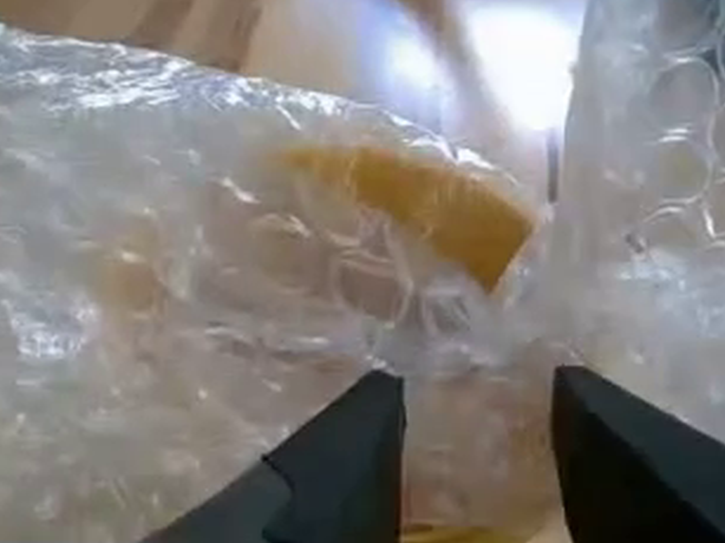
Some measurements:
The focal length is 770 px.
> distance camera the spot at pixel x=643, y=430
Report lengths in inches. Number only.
3.2
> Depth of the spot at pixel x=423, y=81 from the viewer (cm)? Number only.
32.6
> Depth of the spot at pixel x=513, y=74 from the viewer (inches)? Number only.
13.6
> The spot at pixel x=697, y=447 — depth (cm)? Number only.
7.7
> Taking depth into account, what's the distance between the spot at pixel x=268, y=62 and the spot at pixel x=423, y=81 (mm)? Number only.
66
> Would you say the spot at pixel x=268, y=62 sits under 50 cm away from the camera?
Yep
